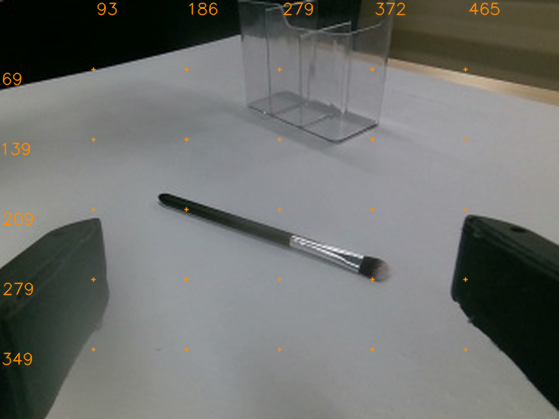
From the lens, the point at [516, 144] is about 0.306 m away.
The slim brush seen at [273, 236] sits 0.219 m from the camera.
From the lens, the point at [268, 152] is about 0.310 m away.
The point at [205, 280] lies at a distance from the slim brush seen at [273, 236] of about 0.047 m.
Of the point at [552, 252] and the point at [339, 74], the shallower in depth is the point at [552, 252].
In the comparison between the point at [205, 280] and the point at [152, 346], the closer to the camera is the point at [152, 346].
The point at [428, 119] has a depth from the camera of 0.347 m.
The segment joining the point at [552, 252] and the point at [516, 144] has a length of 0.272 m.
